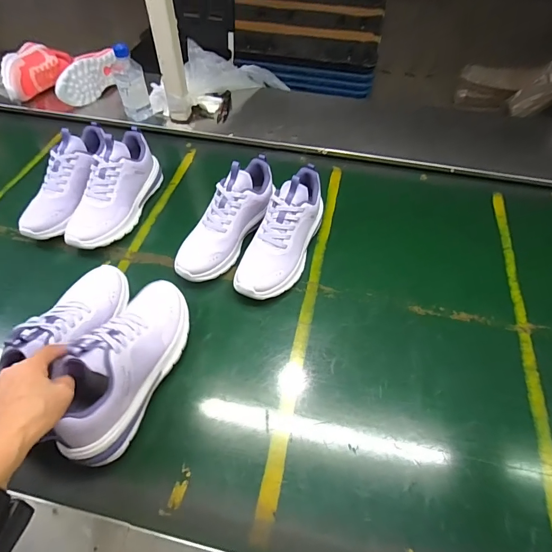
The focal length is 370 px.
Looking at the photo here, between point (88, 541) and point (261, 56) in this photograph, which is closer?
point (88, 541)

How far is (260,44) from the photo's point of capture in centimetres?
197.9

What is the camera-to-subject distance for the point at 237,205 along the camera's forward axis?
644 mm

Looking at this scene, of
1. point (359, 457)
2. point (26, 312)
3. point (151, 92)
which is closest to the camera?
point (359, 457)

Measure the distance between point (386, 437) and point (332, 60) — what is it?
194.9cm

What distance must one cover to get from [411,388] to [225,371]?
27.8cm

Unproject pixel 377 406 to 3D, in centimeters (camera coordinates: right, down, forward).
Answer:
(14.7, 18.8, 53.9)

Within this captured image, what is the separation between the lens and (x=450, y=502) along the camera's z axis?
0.471 meters

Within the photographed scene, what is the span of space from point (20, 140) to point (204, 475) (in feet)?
5.696

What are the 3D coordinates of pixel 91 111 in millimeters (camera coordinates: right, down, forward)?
(-511, -455, 1034)

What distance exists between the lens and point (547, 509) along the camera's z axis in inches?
18.67

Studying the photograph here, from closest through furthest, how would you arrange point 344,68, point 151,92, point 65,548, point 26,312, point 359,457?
point 65,548
point 359,457
point 26,312
point 151,92
point 344,68

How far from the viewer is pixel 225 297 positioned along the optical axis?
0.641 m

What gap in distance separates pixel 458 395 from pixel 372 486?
18.8 centimetres

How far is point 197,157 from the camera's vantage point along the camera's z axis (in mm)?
930

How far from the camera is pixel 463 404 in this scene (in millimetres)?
545

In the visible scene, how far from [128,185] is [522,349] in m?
0.750

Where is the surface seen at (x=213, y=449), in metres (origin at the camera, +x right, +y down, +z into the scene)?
(-0.083, 0.230, 0.495)

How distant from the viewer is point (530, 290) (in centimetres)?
147.2

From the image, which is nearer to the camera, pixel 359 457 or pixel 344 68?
pixel 359 457

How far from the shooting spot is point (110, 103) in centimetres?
105.2

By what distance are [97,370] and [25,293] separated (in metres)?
0.329

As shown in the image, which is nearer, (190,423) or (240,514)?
(240,514)
